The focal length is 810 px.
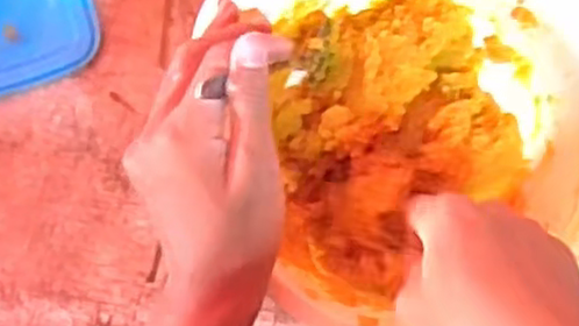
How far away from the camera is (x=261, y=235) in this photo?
1.263ft

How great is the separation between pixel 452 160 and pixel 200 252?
0.537 ft

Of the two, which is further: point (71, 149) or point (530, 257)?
point (71, 149)

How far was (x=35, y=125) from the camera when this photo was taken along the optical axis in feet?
1.83

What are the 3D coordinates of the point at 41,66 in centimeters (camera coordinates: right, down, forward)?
(-15.8, -6.2, 56.2)

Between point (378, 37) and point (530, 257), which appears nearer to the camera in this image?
point (530, 257)

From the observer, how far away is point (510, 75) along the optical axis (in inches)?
20.77

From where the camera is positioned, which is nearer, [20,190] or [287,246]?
[287,246]

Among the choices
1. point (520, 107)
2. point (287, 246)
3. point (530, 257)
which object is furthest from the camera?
point (520, 107)

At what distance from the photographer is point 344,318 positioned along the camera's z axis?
417 millimetres

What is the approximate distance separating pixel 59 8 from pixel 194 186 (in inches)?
9.54

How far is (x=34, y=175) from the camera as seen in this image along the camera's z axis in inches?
21.69

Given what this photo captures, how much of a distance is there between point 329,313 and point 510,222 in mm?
114

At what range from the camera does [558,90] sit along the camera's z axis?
0.50m

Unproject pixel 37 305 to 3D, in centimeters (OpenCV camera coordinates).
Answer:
(-15.4, 8.9, 53.7)

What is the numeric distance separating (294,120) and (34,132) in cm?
17.4

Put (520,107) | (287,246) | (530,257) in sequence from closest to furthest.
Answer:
(530,257) → (287,246) → (520,107)

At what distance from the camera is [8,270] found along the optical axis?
1.776ft

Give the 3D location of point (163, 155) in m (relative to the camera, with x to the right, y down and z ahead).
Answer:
(-0.056, -0.003, 0.386)

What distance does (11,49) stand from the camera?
0.56m

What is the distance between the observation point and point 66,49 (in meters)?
0.56

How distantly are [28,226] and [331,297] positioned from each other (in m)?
0.22

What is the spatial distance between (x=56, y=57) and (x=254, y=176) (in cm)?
24.1
